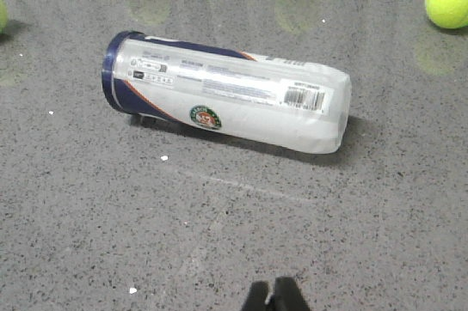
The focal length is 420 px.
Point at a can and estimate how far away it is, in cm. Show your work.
Location: (274, 100)
Endpoints: (216, 130), (234, 51)
Apparent span = √((234 − 216)² + (130 − 51)²) = 81 px
True span ≈ 7.0 cm
Distance = focal length × true span / apparent span = 420 × 7.0 / 81 = 36.3 cm
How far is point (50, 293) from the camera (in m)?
0.305
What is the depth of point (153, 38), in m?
0.386
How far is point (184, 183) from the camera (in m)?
0.370
